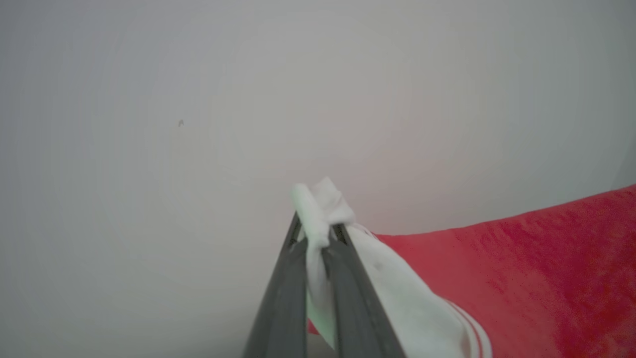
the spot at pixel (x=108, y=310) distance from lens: 332 mm
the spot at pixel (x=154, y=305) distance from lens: 347 mm
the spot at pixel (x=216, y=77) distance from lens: 278 mm
